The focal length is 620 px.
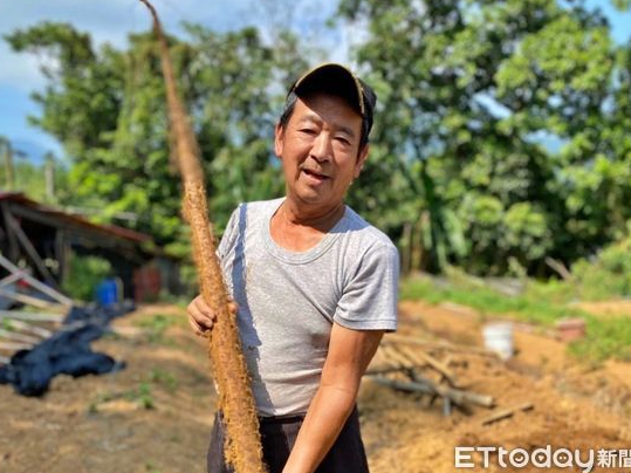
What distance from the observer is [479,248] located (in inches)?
658

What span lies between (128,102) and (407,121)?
8.00 meters

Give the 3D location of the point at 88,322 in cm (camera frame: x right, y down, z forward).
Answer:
(-325, 123, 893)

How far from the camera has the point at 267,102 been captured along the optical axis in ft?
51.1

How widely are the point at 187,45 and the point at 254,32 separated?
1.85 m

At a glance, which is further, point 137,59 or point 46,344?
point 137,59

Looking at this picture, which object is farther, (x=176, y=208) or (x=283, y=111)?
(x=176, y=208)

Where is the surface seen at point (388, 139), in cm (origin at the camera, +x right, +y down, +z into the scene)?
(183, -244, 1572)

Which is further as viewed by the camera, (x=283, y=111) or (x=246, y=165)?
(x=246, y=165)

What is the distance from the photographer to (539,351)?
8563 millimetres

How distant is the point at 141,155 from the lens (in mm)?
16939

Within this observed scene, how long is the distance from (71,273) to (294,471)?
12696 millimetres

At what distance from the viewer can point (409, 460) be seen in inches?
184

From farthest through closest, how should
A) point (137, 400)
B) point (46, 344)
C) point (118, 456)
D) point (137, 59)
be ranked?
point (137, 59), point (46, 344), point (137, 400), point (118, 456)

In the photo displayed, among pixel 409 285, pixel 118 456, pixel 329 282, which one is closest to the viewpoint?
pixel 329 282

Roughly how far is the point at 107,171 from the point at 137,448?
14274 millimetres

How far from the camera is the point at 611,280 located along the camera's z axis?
1387cm

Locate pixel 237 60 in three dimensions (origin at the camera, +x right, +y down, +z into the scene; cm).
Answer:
(-206, -462, 1631)

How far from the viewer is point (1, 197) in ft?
34.9

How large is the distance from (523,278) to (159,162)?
395 inches

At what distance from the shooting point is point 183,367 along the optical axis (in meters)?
7.35

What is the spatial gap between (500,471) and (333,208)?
348 centimetres

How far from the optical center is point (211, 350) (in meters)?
1.45
